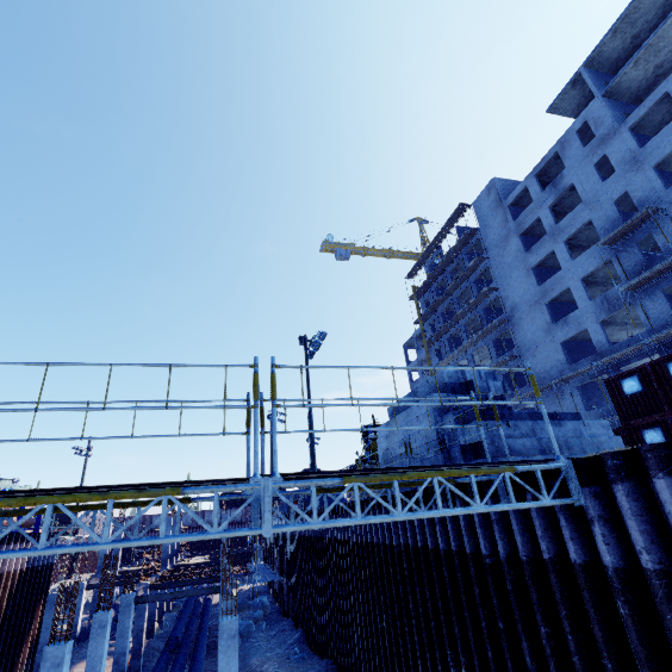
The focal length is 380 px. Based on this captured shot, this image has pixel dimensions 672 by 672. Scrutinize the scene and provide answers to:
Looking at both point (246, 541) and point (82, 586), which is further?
point (246, 541)

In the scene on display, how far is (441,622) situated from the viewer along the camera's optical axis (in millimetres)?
8249

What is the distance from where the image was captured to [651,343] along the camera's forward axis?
25.3 metres

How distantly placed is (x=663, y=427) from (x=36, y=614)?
29230 millimetres

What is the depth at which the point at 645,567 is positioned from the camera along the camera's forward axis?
14.0 ft

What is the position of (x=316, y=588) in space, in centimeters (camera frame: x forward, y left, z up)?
(1834, 98, -1209)

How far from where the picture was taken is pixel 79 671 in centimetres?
2214

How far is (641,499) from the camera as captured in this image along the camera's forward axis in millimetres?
4422

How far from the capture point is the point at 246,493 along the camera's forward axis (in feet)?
16.9

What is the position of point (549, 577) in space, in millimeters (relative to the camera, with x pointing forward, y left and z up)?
(5470, -2999, -3397)

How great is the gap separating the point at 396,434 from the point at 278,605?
85.2ft

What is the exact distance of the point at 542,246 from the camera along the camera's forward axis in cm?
3629

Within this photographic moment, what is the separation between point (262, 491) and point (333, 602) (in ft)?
48.9

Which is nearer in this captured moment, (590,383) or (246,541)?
(590,383)

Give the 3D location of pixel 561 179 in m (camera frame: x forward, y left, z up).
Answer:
(34.44, -20.05, 13.95)

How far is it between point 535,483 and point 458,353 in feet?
136

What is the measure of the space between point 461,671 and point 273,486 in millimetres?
6765

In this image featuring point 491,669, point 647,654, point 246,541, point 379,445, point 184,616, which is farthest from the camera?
point 246,541

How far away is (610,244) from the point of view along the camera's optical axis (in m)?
29.4

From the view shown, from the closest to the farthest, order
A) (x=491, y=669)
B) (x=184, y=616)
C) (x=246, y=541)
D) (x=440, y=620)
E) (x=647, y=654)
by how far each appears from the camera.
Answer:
1. (x=647, y=654)
2. (x=491, y=669)
3. (x=440, y=620)
4. (x=184, y=616)
5. (x=246, y=541)

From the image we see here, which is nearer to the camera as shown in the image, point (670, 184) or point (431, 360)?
point (670, 184)

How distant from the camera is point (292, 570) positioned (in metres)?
24.4

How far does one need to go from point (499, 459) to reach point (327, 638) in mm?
13899
